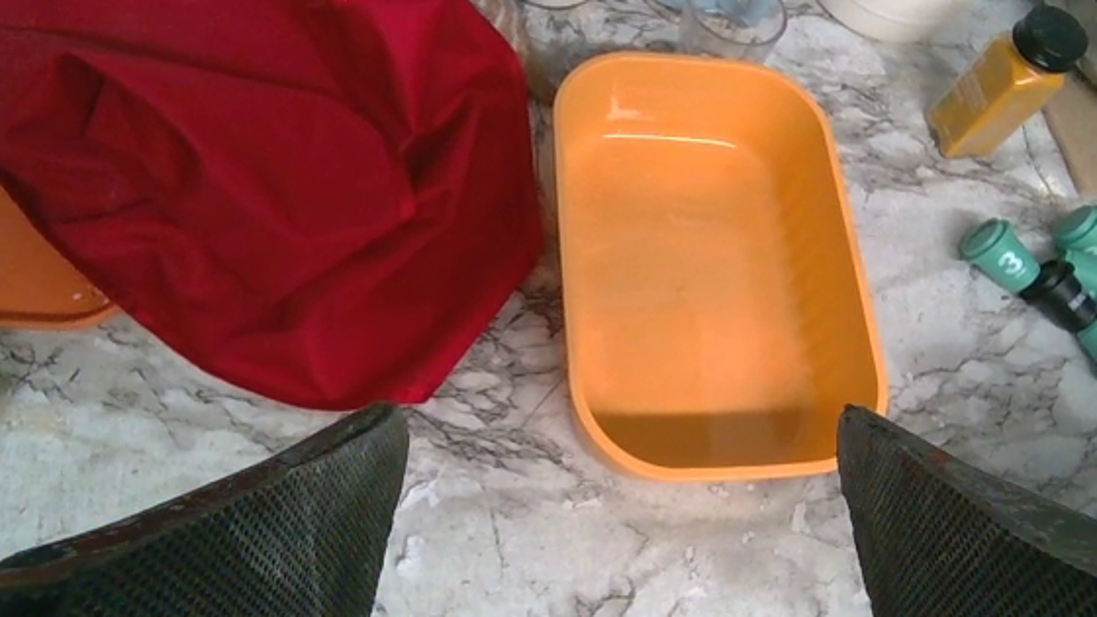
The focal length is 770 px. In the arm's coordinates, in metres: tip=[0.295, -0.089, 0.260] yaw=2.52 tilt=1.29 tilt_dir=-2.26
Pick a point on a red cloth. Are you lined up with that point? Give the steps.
Red cloth: at (285, 173)
Going straight down, the gripper lands at: (501, 565)
Error right in the image ≈ -0.117 m
Error up in the image ≈ 0.171 m
Image right, in the arm's axes = (cos(yaw), sin(yaw)) = (cos(2.52), sin(2.52)) = (-0.813, 0.582)
Image up, in the arm's axes = (-sin(yaw), cos(yaw)) = (-0.582, -0.813)
Move = error right * image right + error up * image up = -0.117 * (-0.813, 0.582) + 0.171 * (-0.582, -0.813) = (-0.004, -0.207) m
New position = tip + move = (0.295, -0.089) + (-0.004, -0.207) = (0.291, -0.296) m
Length of the move = sqrt((-0.004)^2 + (-0.207)^2) = 0.207 m
Lined up (within 0.02 m)? 0.207 >= 0.02, so no
